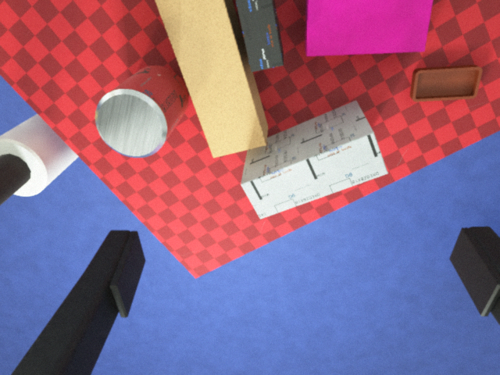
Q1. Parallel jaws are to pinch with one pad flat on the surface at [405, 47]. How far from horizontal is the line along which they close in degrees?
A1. 90

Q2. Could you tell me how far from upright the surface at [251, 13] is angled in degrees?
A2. 90

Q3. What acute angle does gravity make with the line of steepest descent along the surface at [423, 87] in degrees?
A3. 90

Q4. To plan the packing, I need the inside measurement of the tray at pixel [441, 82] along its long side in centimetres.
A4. 6.5

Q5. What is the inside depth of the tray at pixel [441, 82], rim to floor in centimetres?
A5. 0.8

